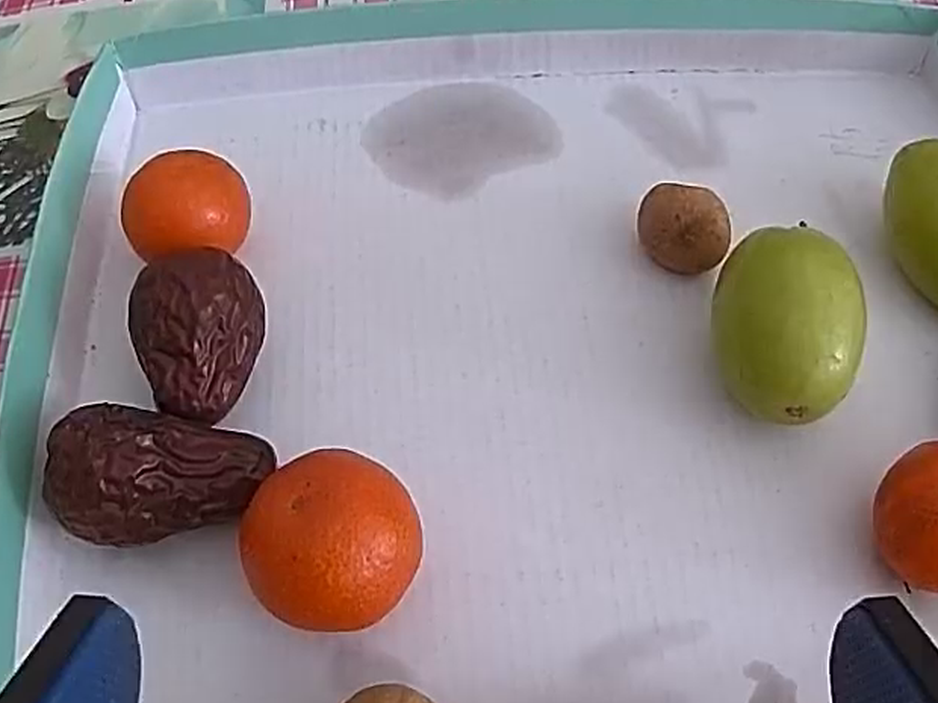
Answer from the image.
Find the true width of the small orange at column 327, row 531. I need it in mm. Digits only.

38

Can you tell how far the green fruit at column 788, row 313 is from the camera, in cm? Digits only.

20.7

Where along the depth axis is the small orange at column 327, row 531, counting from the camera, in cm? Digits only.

18.2

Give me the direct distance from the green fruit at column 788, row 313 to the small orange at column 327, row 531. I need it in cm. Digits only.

11.4

